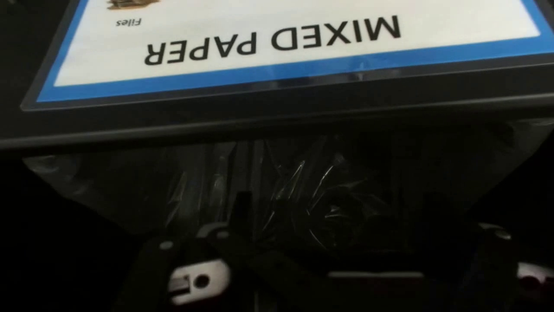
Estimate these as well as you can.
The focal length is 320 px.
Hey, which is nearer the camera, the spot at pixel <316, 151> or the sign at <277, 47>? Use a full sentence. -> Comparing the spot at pixel <316, 151> and the sign at <277, 47>, the smaller distance from the camera belongs to the sign at <277, 47>.
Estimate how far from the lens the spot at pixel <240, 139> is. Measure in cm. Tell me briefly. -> The spot at pixel <240, 139> is at a depth of 17.3cm.
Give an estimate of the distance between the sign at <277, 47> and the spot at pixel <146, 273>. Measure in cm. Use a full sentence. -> The actual distance between the sign at <277, 47> and the spot at pixel <146, 273> is close to 13.4cm.
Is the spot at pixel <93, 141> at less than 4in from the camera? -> No
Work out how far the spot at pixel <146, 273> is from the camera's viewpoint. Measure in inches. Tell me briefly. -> The depth of the spot at pixel <146, 273> is 3.6in.
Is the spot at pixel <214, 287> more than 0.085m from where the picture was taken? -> Yes
